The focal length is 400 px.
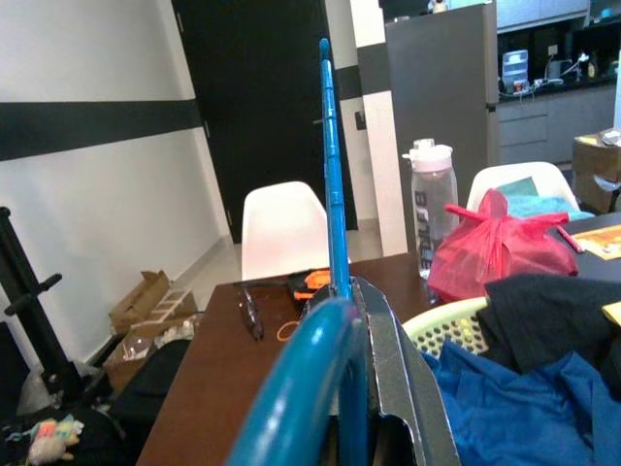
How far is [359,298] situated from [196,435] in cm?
42.0

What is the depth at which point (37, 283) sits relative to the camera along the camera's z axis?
1.245 m

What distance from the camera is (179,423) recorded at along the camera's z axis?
1.480 feet

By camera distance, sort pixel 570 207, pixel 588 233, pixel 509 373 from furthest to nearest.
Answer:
1. pixel 570 207
2. pixel 588 233
3. pixel 509 373

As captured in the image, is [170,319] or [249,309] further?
[170,319]

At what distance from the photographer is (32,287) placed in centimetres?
122.8

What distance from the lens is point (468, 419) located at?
0.332m

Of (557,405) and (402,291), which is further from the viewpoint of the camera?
(402,291)

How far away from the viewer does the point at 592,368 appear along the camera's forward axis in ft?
1.097

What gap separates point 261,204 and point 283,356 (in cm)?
125.1

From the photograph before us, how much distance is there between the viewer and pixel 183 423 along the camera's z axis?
1.476 feet

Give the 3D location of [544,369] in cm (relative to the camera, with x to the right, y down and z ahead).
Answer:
(21.2, 12.5, 36.0)

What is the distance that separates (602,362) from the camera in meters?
0.331

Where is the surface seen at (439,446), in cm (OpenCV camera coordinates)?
(1.9, 3.3, 6.0)

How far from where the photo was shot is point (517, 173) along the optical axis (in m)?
1.144

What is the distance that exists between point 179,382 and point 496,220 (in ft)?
1.611

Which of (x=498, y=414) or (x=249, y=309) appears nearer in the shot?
(x=498, y=414)

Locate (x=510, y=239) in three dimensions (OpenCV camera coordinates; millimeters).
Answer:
(269, 9, 536)

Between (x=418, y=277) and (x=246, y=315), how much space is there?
290 millimetres

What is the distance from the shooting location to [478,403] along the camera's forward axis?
35.9 cm

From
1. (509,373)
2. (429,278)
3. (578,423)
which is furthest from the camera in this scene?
(429,278)

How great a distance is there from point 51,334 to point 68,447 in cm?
38.4
